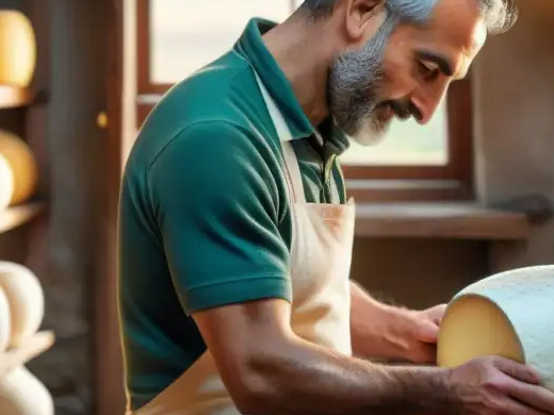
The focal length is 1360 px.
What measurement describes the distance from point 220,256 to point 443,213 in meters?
2.15

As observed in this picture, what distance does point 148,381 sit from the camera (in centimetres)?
203

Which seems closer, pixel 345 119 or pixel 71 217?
pixel 345 119

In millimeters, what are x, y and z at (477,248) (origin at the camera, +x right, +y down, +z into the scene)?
(606, 124, 4092)

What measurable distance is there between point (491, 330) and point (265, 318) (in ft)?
1.23

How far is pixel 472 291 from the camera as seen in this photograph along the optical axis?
200 cm

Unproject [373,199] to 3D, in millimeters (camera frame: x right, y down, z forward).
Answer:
(291, -24, 4095)

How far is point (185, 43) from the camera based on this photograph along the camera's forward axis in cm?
419

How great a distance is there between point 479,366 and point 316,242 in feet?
1.11

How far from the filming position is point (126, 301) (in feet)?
6.55

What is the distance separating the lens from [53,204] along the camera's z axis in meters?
4.08

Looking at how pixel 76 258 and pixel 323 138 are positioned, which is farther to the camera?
pixel 76 258

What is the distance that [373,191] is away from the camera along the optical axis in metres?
4.08

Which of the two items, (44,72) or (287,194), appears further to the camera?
(44,72)

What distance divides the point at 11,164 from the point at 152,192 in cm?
207

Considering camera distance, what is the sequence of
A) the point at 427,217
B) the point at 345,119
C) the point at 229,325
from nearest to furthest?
1. the point at 229,325
2. the point at 345,119
3. the point at 427,217

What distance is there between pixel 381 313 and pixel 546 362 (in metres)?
0.55

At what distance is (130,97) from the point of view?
381 centimetres

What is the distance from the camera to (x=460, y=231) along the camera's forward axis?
12.4 ft

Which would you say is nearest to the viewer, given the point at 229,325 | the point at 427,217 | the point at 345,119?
the point at 229,325

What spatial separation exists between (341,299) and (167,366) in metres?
0.32

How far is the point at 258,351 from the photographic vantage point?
5.80ft

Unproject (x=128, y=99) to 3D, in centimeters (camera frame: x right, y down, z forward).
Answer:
(-41, -30, 378)
